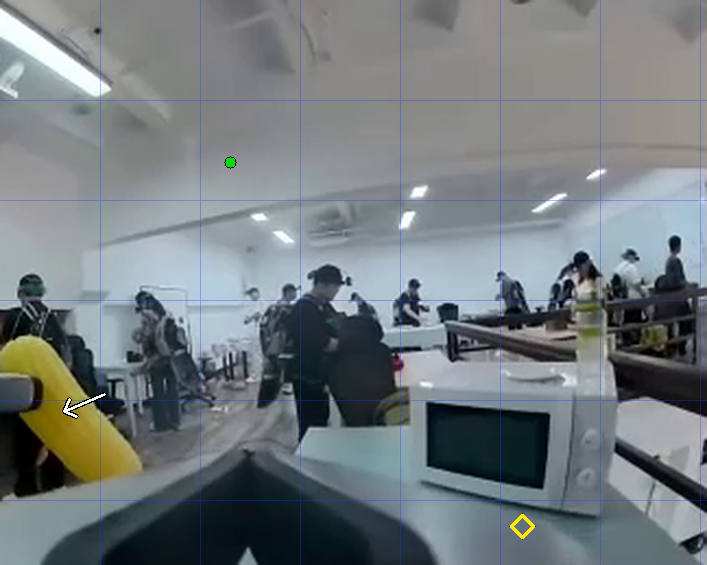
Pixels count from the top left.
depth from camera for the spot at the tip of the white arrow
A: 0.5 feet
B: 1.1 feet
A

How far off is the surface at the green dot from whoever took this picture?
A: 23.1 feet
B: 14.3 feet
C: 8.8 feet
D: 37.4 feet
C

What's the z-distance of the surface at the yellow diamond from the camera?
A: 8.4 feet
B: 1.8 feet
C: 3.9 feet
B

